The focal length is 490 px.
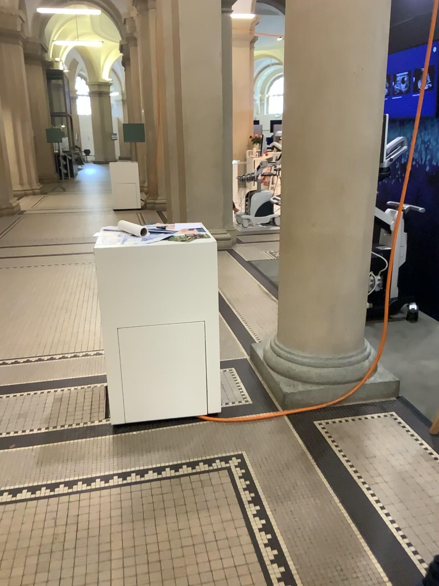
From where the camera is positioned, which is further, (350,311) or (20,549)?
(350,311)

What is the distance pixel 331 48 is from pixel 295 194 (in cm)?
72

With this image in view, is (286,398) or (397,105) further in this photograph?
(286,398)

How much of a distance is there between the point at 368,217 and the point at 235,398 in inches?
50.5

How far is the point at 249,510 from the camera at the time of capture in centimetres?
204

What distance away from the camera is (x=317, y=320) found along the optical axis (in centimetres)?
280

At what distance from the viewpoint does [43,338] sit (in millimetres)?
3846

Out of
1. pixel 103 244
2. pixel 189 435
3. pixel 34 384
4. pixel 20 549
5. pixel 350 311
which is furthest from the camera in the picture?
pixel 34 384

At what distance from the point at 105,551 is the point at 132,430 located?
2.59 ft

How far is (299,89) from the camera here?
8.18 feet

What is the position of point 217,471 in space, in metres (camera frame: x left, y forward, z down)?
(0.01, 2.28, 0.84)

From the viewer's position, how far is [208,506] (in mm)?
2070

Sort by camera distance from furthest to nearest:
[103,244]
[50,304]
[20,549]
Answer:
[50,304] > [103,244] > [20,549]

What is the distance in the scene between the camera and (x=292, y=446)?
2.45m

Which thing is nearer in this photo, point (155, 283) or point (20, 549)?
point (20, 549)

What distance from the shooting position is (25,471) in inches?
90.8

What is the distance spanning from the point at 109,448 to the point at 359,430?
1.30m

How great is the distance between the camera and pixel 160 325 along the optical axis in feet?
8.22

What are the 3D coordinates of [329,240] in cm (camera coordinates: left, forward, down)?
(-59, 264, -27)

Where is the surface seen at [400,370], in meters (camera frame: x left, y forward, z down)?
(-1.18, 3.21, 0.52)

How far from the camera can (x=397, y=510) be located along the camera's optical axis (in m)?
2.02

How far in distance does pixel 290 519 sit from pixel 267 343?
1.23 metres

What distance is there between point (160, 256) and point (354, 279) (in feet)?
3.66
